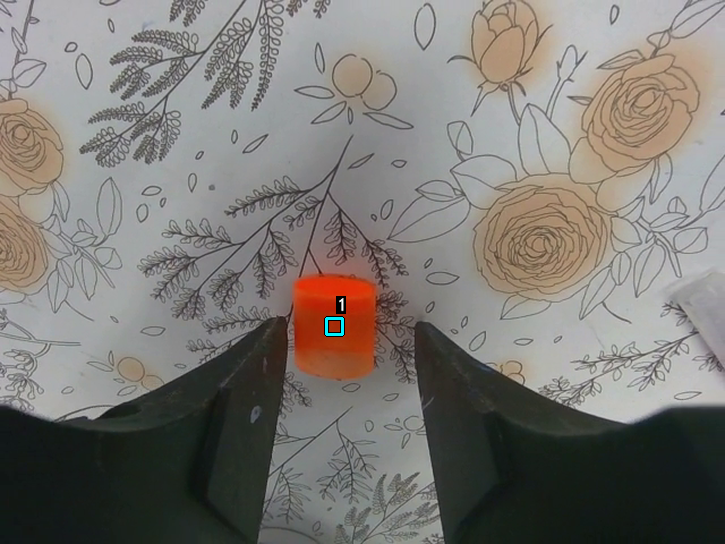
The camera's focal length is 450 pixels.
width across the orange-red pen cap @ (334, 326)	2.6 cm
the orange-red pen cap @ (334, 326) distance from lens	13.7 cm
